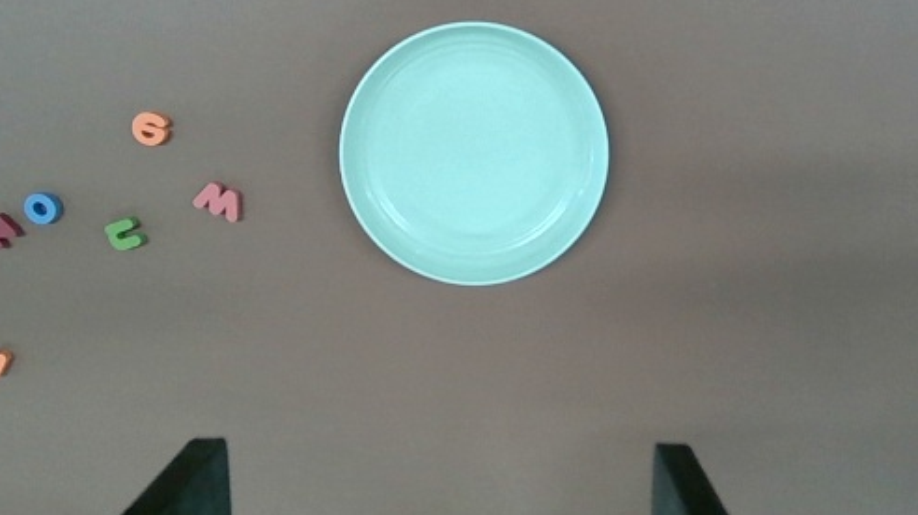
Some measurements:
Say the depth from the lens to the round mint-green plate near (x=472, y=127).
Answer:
550 millimetres
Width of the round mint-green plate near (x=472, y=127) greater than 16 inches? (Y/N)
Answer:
N
